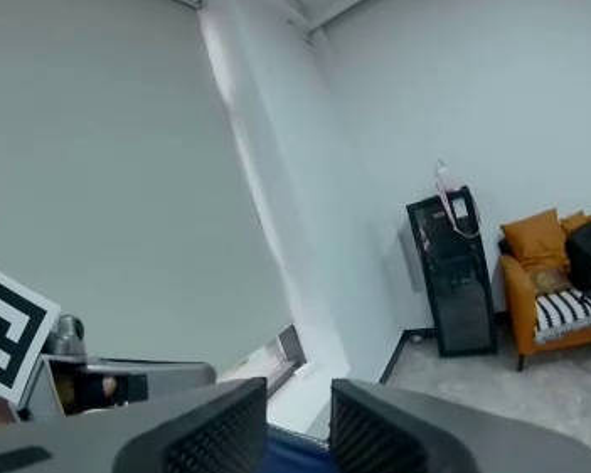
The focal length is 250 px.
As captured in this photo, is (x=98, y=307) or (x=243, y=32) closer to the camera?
(x=98, y=307)

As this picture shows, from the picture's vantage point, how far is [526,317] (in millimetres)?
912

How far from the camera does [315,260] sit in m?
1.087

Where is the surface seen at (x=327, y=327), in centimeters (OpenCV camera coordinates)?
(14.5, 41.4, 110.6)

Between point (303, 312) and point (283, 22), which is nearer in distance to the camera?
point (303, 312)

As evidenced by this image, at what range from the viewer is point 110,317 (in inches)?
24.29

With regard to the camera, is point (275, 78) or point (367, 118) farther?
point (367, 118)

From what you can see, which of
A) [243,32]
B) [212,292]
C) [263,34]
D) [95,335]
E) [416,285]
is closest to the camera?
[95,335]

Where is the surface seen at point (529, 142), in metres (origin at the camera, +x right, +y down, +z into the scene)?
(1.450, -0.611, 1.196)

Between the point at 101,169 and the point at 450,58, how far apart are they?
6.651ft

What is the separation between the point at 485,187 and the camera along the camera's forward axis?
4.601 ft

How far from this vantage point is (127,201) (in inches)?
28.95

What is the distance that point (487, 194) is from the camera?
140.3 cm

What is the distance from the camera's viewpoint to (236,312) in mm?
954

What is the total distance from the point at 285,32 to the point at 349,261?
61.81 inches

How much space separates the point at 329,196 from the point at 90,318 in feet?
3.787

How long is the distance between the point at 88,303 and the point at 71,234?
19.9 centimetres

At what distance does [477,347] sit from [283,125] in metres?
1.684

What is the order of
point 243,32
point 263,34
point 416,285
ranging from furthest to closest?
point 416,285
point 263,34
point 243,32

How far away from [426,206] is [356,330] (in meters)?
0.805

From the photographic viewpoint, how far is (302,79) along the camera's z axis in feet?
4.795

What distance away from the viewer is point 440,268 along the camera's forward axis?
1.357 metres

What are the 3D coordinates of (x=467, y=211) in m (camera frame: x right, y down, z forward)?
(0.937, -0.147, 1.227)
